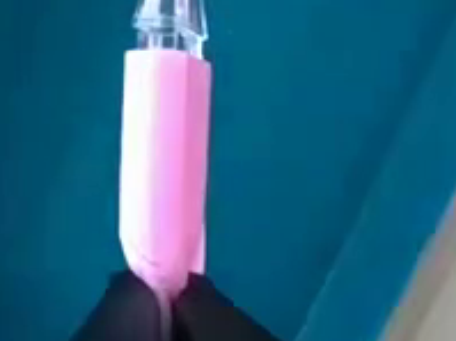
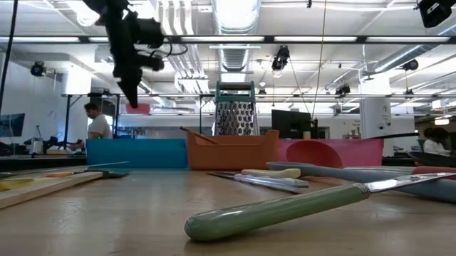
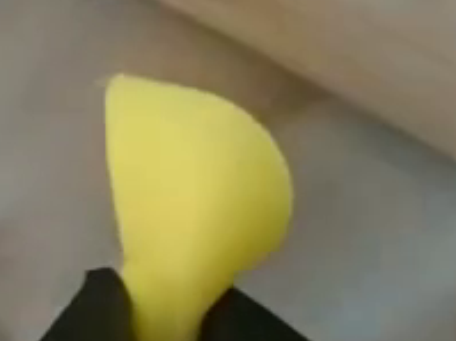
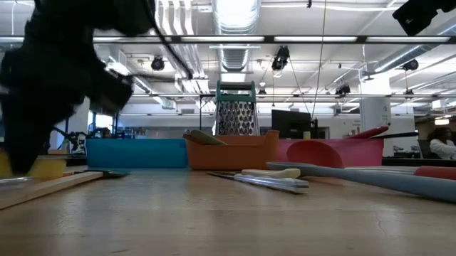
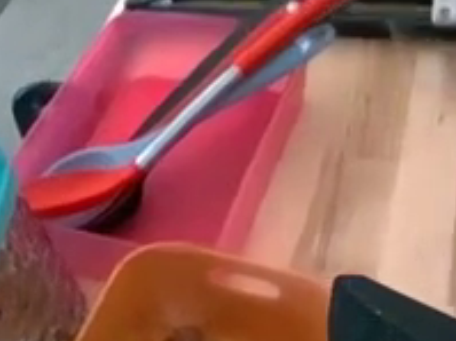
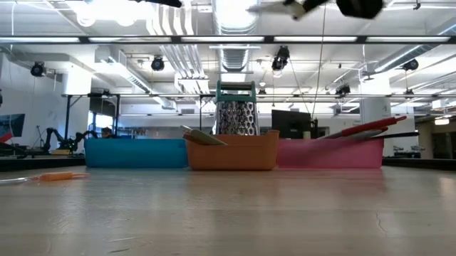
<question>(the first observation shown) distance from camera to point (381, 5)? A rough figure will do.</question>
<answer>25 centimetres</answer>
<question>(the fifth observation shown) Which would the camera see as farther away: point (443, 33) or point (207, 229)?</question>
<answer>Point (443, 33)</answer>
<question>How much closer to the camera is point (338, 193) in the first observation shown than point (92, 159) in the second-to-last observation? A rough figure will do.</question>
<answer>31 centimetres</answer>
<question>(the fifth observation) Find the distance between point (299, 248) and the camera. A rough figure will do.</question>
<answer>56 centimetres</answer>
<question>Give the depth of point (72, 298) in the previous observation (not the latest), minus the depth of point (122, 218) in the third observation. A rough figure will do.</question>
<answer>35 centimetres</answer>
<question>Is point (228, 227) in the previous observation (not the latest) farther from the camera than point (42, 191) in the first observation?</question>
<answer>Yes</answer>
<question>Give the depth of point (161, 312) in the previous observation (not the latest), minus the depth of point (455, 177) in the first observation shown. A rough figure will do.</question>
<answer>28 centimetres</answer>
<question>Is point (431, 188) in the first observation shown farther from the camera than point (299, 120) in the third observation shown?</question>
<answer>Yes</answer>
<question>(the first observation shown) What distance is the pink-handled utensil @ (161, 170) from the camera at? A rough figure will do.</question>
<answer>10 centimetres</answer>
